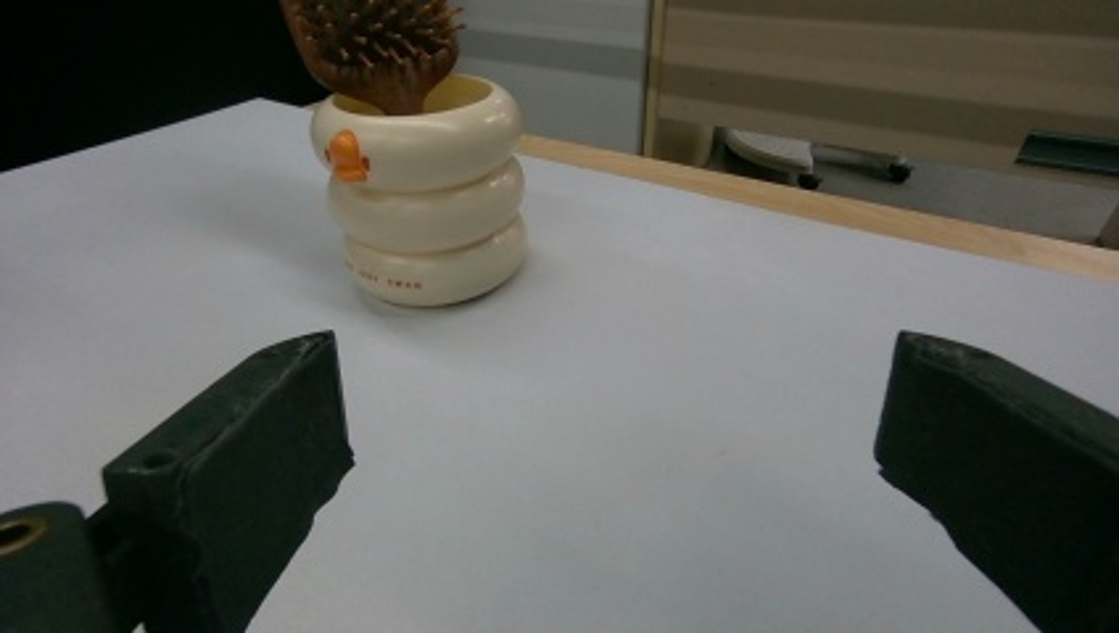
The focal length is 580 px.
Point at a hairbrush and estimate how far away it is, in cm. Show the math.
Pixel: (378, 46)
Endpoints: (304, 58), (455, 58)
Span in the image = 455 - 304 = 151 px
Actual span ≈ 7.2 cm
Distance = focal length · actual span / span in the image = 580 · 7.2 / 151 = 27.7 cm
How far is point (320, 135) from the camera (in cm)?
26.1
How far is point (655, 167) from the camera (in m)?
0.503
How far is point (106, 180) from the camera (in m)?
0.447
